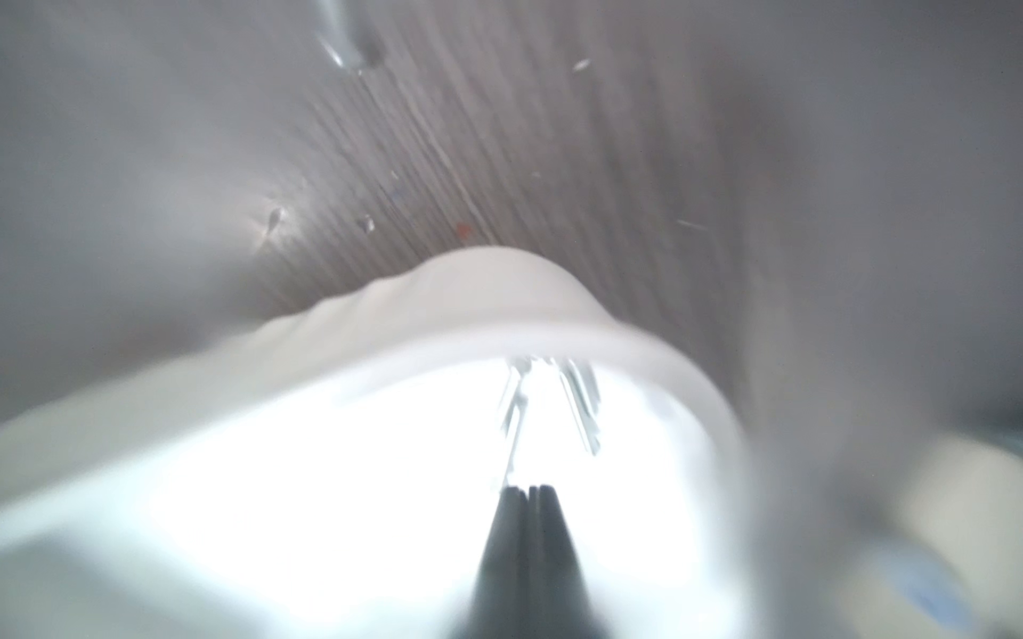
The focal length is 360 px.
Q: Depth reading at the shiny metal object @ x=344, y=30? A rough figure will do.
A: The depth is 80mm.
